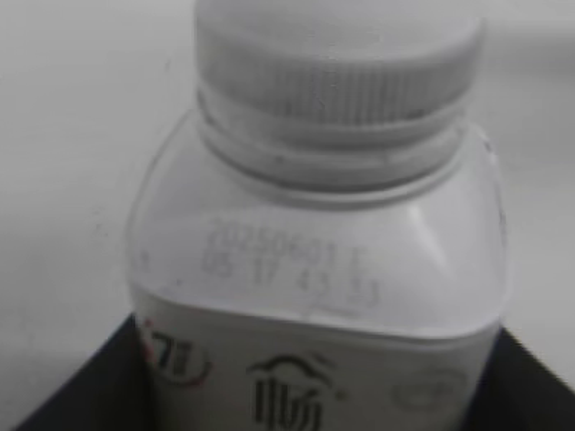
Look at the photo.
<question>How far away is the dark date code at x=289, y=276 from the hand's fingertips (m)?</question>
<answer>0.038 m.</answer>
